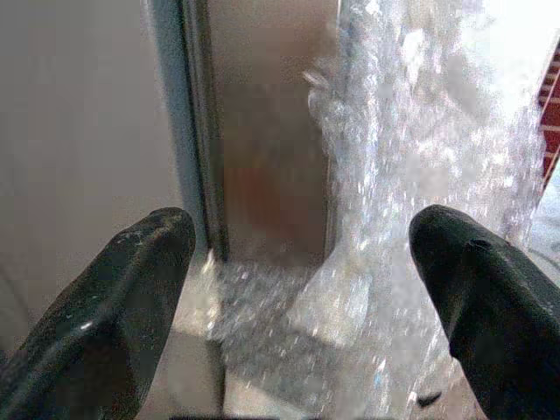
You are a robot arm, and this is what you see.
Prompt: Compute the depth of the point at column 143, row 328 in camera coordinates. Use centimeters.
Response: Looks like 6.8 centimeters.

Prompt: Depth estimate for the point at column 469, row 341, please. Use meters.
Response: That's 0.073 meters.

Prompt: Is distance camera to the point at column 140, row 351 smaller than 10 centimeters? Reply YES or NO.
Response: YES.

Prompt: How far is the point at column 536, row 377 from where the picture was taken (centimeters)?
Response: The camera is 5.8 centimeters from the point at column 536, row 377.

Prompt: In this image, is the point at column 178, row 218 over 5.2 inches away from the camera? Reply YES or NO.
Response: NO.

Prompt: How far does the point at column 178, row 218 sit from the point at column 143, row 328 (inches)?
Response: Around 1.3 inches.

